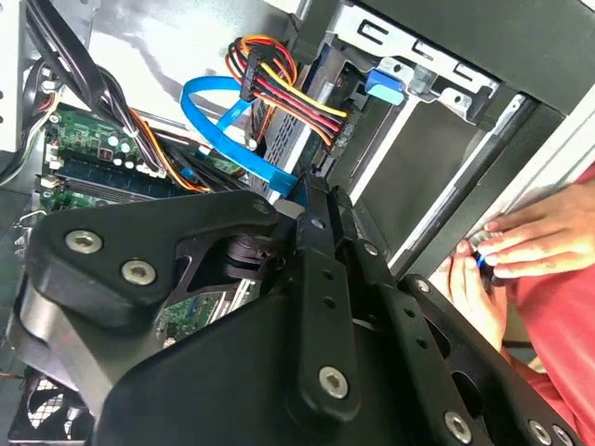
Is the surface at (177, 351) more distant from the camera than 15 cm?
Nope.
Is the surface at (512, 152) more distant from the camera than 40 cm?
Nope.
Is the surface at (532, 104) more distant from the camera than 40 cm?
Nope.
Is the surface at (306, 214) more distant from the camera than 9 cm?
Yep.
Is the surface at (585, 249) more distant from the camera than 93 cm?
Nope.
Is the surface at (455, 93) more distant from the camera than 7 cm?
Yep.
